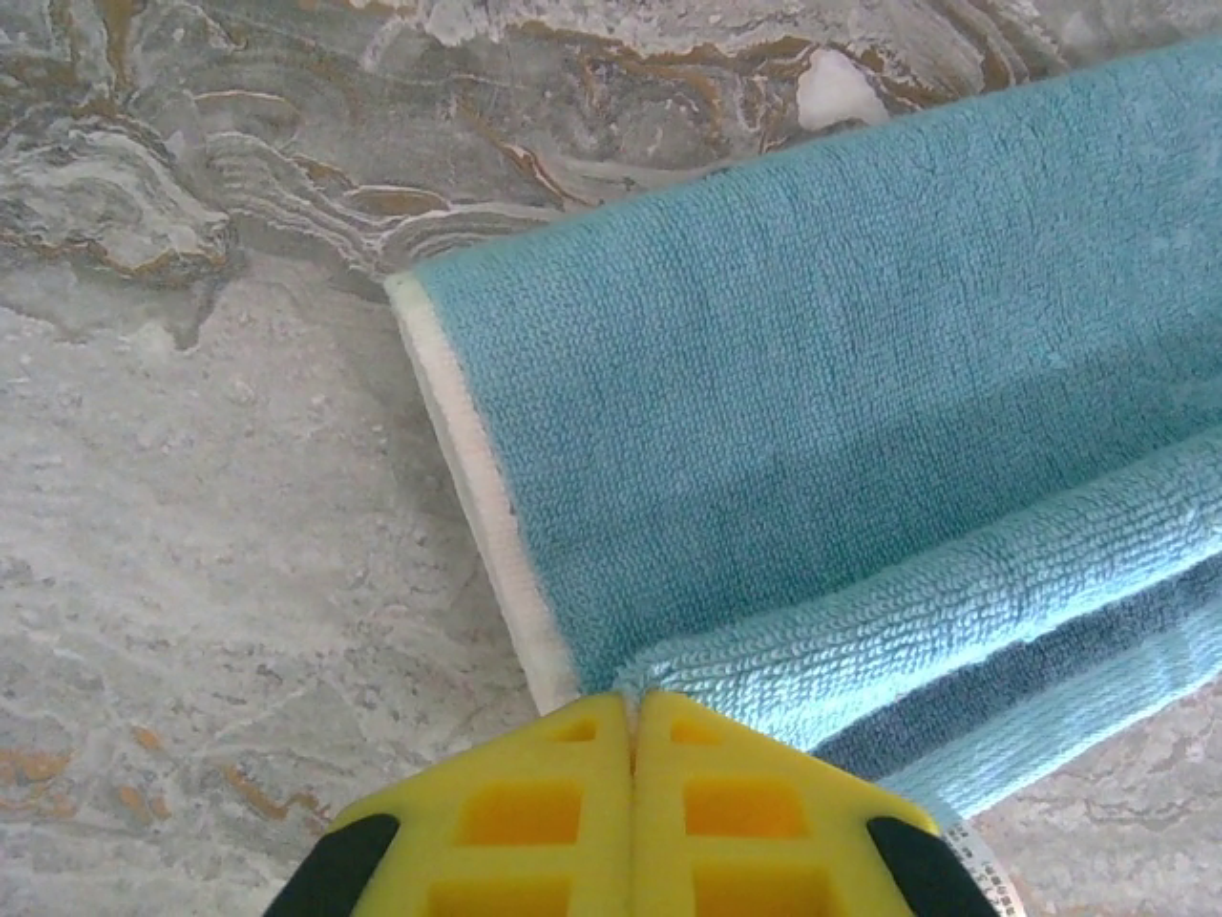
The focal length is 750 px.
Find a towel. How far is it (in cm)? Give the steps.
Location: (829, 425)
Edges: (799, 148), (999, 796)
Size in pixels = sqrt((999 - 799)**2 + (796 - 148)**2) = 678 px
Actual size ~ 12.7 cm
Distance from the camera = focal length * actual size / size in pixels = 750 * 12.7 / 678 = 14.0 cm
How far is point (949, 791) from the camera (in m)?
0.137
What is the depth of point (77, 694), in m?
0.113
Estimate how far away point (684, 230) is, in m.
0.131
